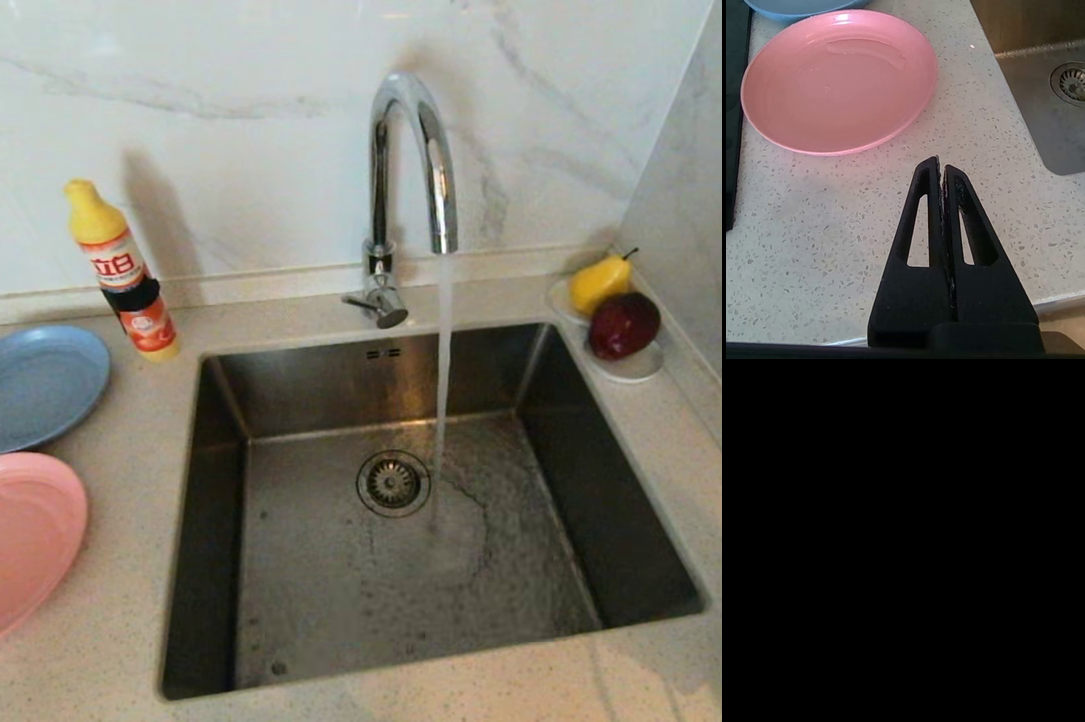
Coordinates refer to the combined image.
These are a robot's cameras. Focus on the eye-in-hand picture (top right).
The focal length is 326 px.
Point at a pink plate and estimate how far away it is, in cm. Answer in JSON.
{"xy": [838, 82], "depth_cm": 36.1}
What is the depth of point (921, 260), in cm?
26.5
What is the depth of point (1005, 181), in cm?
29.2
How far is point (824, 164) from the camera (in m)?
0.313
